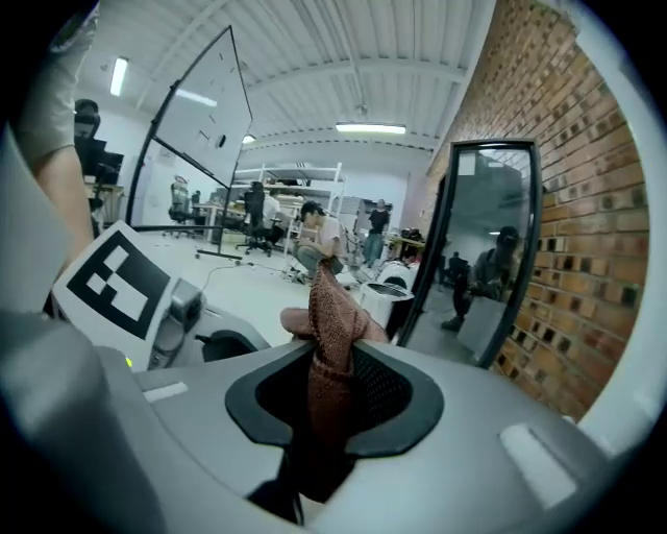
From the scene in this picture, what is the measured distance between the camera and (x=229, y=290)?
41.91 inches

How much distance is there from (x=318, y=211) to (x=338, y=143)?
3000mm

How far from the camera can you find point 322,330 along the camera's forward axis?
0.321 ft

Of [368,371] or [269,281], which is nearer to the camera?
[368,371]

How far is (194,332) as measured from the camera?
0.10 metres

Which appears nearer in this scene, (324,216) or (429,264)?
(429,264)

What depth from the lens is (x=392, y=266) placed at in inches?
46.24

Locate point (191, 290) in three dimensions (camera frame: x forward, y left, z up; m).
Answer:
(0.099, 0.115, -0.022)

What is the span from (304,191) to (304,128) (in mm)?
1588

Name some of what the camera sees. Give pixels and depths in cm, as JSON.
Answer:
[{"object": "cloth", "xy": [334, 335], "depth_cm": 9.6}]

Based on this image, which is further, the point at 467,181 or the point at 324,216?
the point at 324,216

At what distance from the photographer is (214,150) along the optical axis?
2.944 ft

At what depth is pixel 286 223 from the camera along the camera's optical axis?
2863mm

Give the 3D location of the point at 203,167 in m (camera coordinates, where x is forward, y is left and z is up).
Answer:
(0.849, 0.967, 0.707)

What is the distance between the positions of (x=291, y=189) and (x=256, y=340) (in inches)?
142.38

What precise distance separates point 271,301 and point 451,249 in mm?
1125

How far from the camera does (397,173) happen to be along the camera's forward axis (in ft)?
10.31

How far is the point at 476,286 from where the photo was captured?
45.9 cm
